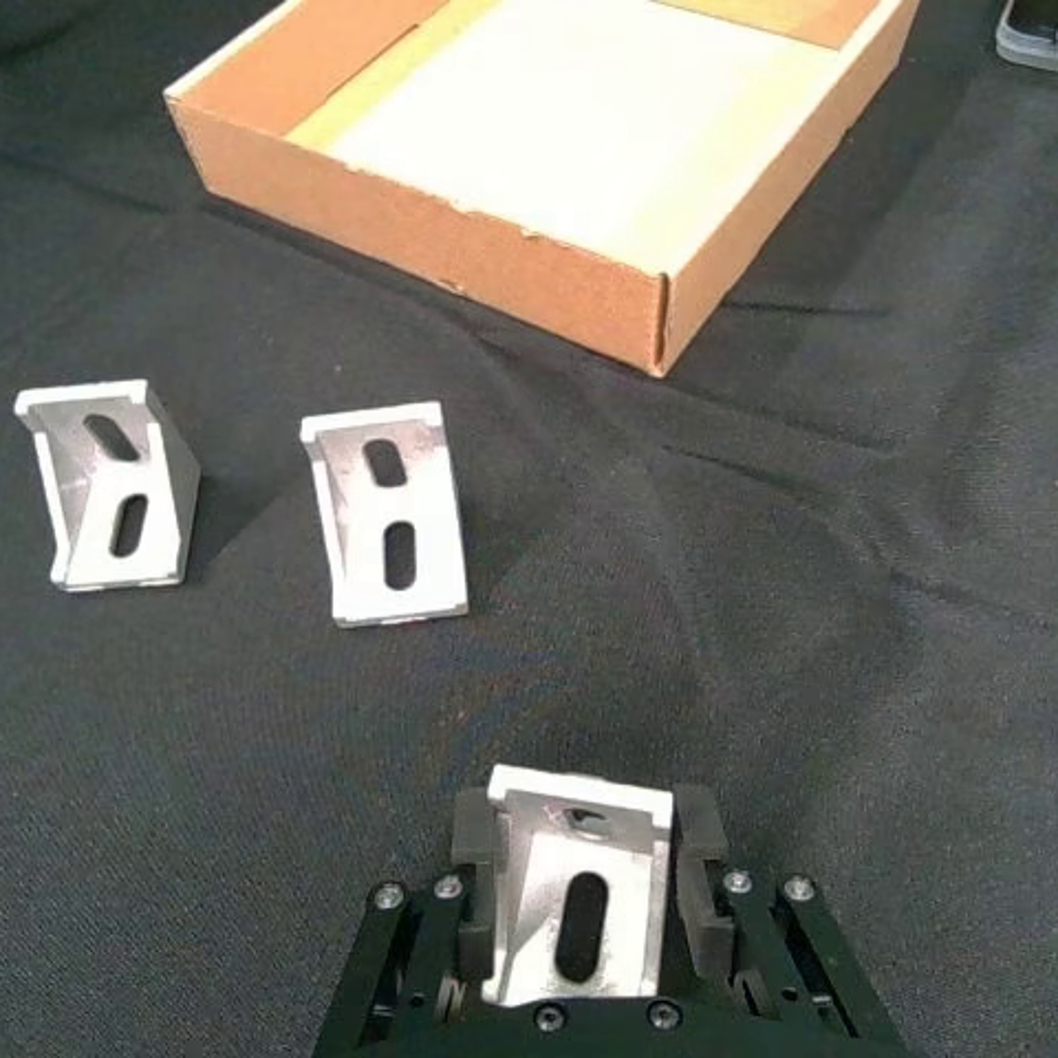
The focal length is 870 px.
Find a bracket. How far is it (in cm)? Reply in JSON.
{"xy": [120, 474], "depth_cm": 25.0}
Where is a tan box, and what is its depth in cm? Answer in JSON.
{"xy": [576, 164], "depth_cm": 32.6}
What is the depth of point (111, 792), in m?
0.21
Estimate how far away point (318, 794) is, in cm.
20.7
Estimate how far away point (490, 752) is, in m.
0.21
